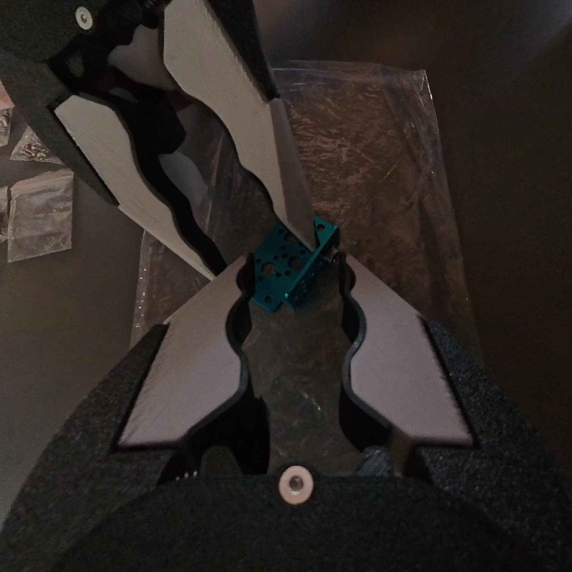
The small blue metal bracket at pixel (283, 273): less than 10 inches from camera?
Yes
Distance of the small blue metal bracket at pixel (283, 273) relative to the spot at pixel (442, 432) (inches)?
4.4 inches
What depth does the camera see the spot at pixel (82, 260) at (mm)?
187 millimetres
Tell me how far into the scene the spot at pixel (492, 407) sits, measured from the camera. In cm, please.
6.6 centimetres
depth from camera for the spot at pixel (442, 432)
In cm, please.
6.2 centimetres
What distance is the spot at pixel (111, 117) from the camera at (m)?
0.122 metres
